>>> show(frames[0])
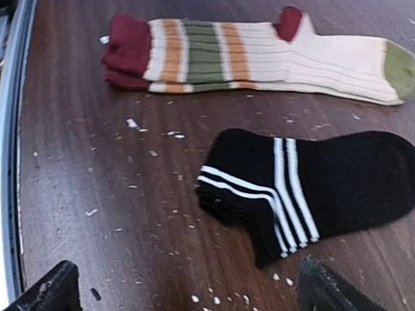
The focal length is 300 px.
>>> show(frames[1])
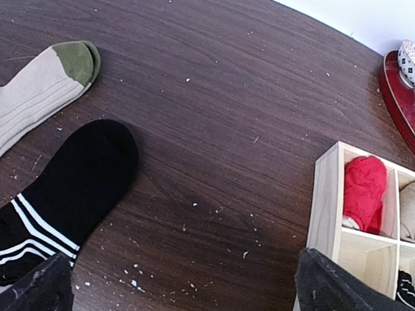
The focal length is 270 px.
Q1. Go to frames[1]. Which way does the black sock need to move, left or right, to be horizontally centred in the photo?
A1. Right

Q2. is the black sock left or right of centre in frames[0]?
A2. Right

